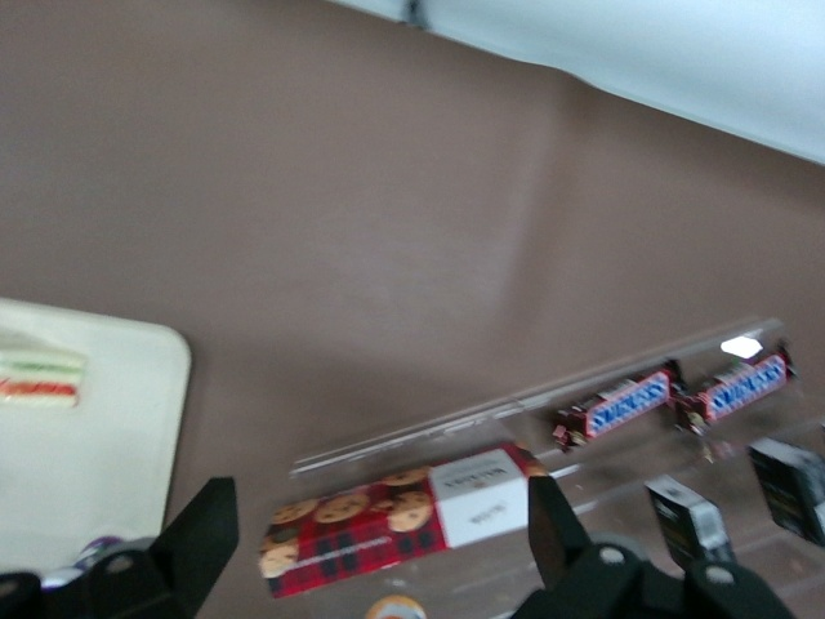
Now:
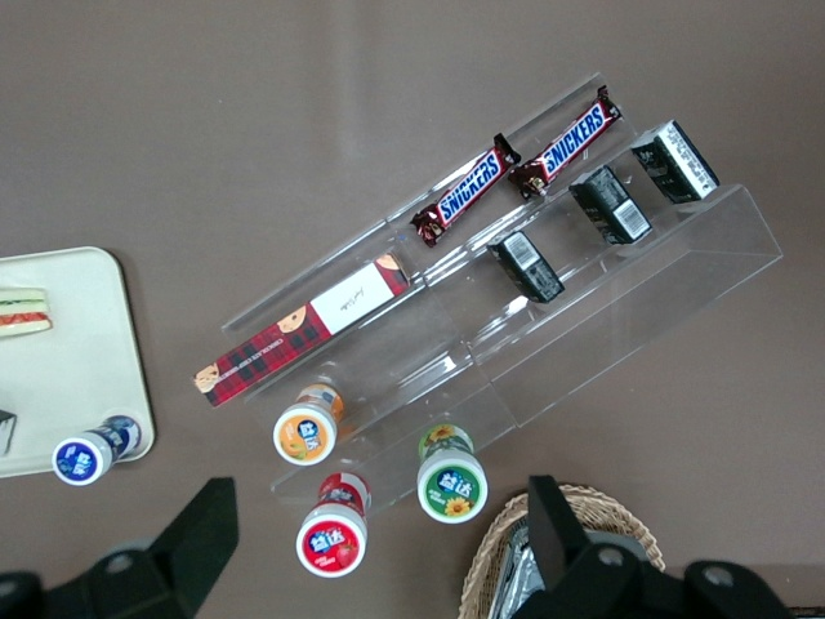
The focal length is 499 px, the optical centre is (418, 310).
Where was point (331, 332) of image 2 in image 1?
[451, 544]
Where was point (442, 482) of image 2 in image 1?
out of view
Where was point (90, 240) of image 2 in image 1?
[168, 318]
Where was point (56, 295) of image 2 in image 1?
[98, 369]
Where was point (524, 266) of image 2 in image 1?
[703, 541]
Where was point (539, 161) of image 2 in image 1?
[702, 397]
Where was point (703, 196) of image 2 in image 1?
out of view
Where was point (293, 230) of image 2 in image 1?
[407, 380]
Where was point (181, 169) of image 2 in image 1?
[304, 273]
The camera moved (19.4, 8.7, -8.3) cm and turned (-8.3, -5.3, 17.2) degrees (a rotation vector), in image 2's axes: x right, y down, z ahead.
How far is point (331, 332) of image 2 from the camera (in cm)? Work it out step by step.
In image 1: (451, 544)
Lens distortion: small
With the camera's turn undone = (451, 544) rotated by (8.3, 5.3, -17.2) degrees = (549, 439)
Parallax in x = 549 − 331 = 218 px
Pixels from centre = 549 − 418 = 131 px
Depth = (focal length × move right − pixels from centre × move ahead) ÷ parallax = (499 × 19.4 − 131 × (-8.3)) ÷ 218 = (9680.6 − (-1087.3)) ÷ 218 = 10767.9 ÷ 218 = 49.4 cm
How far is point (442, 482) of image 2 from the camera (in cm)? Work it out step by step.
In image 1: out of view, so can't triangulate
Estimated depth ≈ 38.5 cm
